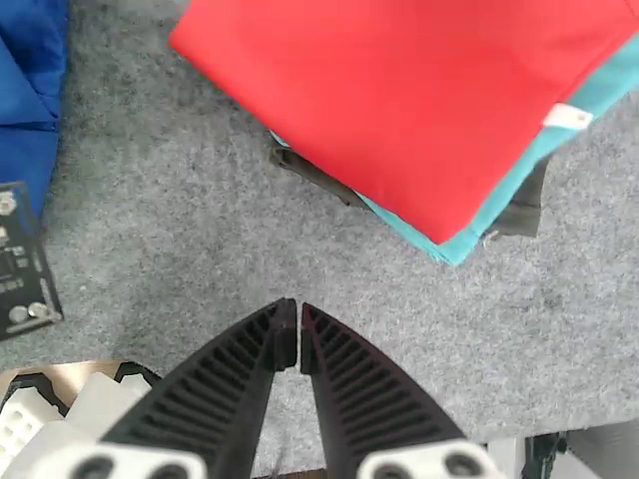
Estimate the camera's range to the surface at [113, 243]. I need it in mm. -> around 238 millimeters
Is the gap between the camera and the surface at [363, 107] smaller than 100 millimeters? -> no
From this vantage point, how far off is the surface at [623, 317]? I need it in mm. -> around 308 millimeters
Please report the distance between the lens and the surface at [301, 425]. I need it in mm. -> around 284 millimeters
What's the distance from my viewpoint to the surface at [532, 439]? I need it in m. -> around 1.028 meters
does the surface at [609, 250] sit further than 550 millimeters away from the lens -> no
